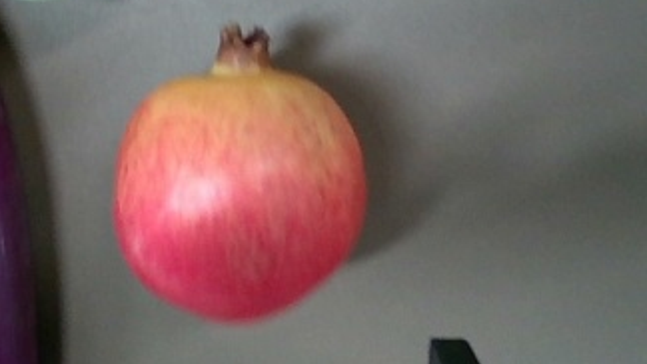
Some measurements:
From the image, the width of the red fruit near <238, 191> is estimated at 0.076 meters.
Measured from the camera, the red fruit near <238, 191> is 0.204 meters away.
